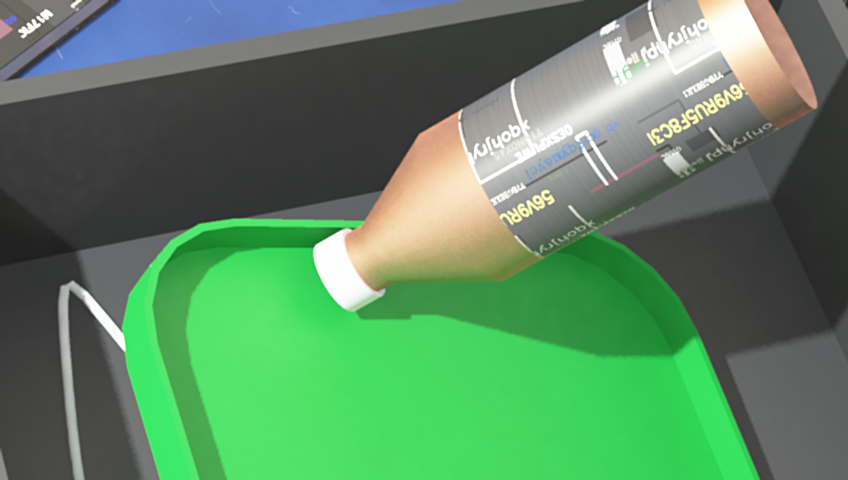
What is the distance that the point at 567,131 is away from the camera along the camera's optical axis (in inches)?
33.32

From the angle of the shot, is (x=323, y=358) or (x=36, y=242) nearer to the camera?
(x=323, y=358)

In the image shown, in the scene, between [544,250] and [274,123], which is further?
[274,123]

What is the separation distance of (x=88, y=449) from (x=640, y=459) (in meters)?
0.228

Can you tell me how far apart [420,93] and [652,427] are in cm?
17.3

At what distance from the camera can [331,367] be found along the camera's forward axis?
2.936 ft

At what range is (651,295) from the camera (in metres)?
1.006

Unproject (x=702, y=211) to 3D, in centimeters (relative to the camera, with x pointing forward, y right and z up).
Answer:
(106.4, 12.8, 1.3)

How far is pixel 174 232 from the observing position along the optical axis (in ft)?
3.354

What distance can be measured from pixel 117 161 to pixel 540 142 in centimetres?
20.4

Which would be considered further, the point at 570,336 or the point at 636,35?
the point at 570,336

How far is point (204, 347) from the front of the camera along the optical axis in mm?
867

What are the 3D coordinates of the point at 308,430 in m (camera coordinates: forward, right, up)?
(0.872, -0.043, -0.072)

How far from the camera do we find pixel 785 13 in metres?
1.020

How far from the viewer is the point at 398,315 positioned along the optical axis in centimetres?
92.9

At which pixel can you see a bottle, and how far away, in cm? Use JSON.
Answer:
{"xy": [574, 146], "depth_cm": 84.6}

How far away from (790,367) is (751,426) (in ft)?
0.121

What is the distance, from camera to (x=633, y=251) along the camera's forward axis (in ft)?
3.437
